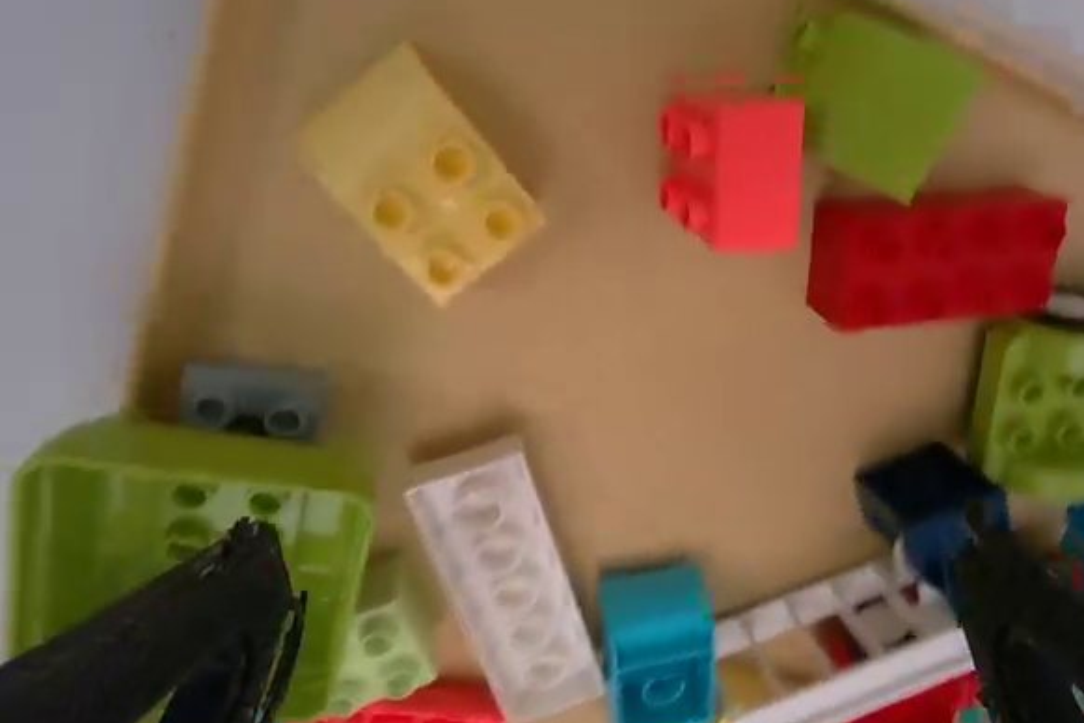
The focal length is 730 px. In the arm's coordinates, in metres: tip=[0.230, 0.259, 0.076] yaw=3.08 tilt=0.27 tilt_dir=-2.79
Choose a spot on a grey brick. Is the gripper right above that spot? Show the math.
Grey brick: pixel (254, 401)
Going straight down, the gripper lands at: (518, 303)
Offset right in the picture ≈ -0.063 m
Offset up in the picture ≈ -0.014 m
Picture right, in the arm's axes = (cos(yaw), sin(yaw)) = (cos(3.08), sin(3.08)) = (-0.998, 0.062)
Picture up, in the arm's axes = (-sin(yaw), cos(yaw)) = (-0.062, -0.998)
Move = offset right × picture right + offset up × picture up = -0.063 × (-0.998, 0.062) + (-0.014) × (-0.062, -0.998) = (0.064, 0.010) m
Target = tip + move = (0.230, 0.259) + (0.064, 0.010) = (0.294, 0.269) m
Length of the move = √(0.064² + 0.010²) = 0.065 m
Lined up (within 0.02 m)? 0.065 ≥ 0.02, so no
